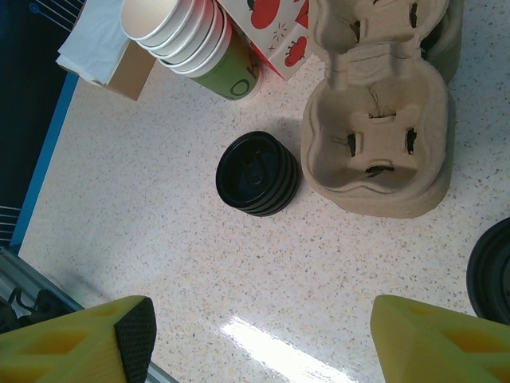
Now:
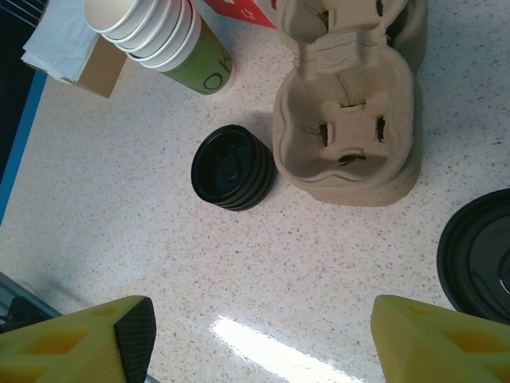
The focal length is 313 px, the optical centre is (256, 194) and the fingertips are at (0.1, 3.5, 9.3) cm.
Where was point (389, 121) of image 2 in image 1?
[421, 134]
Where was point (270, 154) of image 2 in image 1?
[295, 161]
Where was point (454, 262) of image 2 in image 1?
[486, 279]
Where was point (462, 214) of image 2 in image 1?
[496, 231]
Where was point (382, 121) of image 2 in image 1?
[412, 133]
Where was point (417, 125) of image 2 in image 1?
[449, 139]
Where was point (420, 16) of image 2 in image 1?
[455, 28]
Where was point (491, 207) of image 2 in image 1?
out of view
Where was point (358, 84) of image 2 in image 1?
[390, 95]
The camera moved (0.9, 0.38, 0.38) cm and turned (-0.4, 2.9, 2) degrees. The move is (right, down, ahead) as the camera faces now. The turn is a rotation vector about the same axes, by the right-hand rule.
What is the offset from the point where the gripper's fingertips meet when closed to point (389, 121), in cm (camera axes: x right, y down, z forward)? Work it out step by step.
Same point in image 1: (421, 134)
Lens distortion: small, but the parallax is too slight for a reliable depth
Estimated depth ≈ 20.8 cm
Right of the camera = (x - centre x) × depth / focal length = (389 - 256) × 20.8 / 313 = 8.8 cm
Down from the camera = (y - centre y) × depth / focal length = (121 - 194) × 20.8 / 313 = -4.9 cm
From the fingertips = (right, down, depth) - fingertips = (8.8, -4.9, 20.8) - (0.1, 3.5, 9.3) = (8.7, -8.4, 11.5) cm
Between the fingers? no
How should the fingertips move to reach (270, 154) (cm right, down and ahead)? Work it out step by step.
Same point in image 1: (295, 161)
Lens distortion: small
Corrected for the turn = (295, 161) rotated by (0.4, -2.9, -2) degrees = (278, 158)
Shift in x = 278 - 270 = 8 px, too small to triangulate
Estimated depth ≈ 35.0 cm
Right of the camera = (x - centre x) × depth / focal length = (270 - 256) × 35.0 / 313 = 1.6 cm
Down from the camera = (y - centre y) × depth / focal length = (154 - 194) × 35.0 / 313 = -4.5 cm
From the fingertips = (right, down, depth) - fingertips = (1.6, -4.5, 35.0) - (0.1, 3.5, 9.3) = (1.5, -8.0, 25.7) cm
Between the fingers? no
